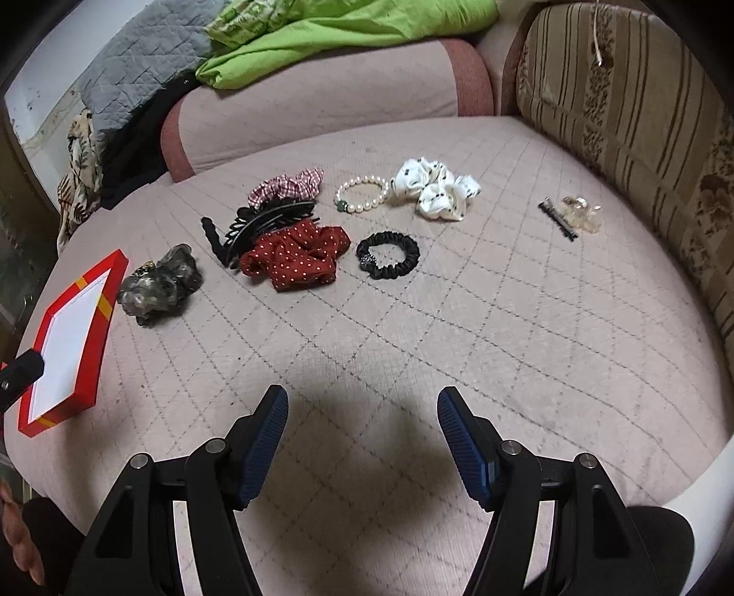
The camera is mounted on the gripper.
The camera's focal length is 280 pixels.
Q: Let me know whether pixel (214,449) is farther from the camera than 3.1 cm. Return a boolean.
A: true
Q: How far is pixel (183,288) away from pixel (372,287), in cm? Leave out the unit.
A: 19.3
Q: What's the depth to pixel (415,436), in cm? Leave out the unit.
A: 15.4
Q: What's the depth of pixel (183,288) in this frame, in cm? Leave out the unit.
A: 24.7
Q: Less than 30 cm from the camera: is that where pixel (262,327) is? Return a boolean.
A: true
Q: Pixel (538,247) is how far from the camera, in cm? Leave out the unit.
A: 21.9
